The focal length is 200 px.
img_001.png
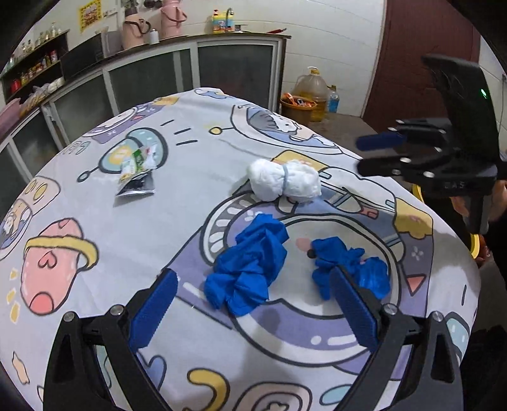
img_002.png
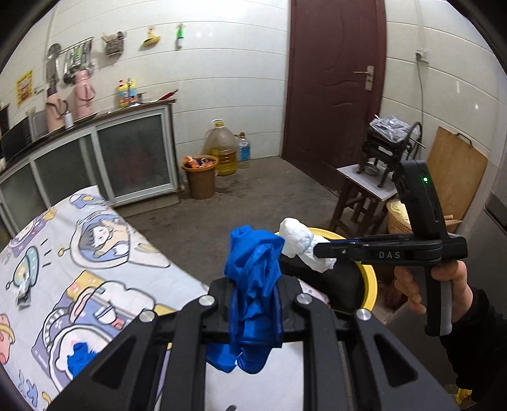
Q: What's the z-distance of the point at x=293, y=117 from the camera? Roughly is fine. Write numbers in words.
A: One hundred seventy-eight centimetres.
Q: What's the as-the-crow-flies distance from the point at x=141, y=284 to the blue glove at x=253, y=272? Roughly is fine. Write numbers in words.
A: Twenty-six centimetres.
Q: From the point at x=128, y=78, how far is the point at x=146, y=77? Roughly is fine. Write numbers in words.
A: Sixteen centimetres.
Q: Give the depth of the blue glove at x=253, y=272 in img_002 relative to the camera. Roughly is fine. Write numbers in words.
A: Nine centimetres.
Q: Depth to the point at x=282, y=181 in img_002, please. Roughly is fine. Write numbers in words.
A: One hundred seventy centimetres.
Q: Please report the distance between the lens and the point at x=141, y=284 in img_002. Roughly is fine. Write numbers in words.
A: Twenty-six centimetres.
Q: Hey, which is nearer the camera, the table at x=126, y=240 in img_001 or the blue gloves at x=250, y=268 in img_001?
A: The blue gloves.
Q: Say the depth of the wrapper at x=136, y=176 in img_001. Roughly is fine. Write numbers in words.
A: Twenty centimetres.
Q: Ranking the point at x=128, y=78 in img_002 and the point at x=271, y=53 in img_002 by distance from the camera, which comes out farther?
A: The point at x=271, y=53 in img_002.
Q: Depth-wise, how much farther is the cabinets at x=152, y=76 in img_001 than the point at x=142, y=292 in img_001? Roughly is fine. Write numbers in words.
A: Seventy-three centimetres.
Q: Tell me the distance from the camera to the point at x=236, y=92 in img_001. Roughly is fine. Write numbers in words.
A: One hundred three centimetres.
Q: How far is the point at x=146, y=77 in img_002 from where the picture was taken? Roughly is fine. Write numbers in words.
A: One hundred eleven centimetres.
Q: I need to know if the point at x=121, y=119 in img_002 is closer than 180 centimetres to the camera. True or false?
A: True.
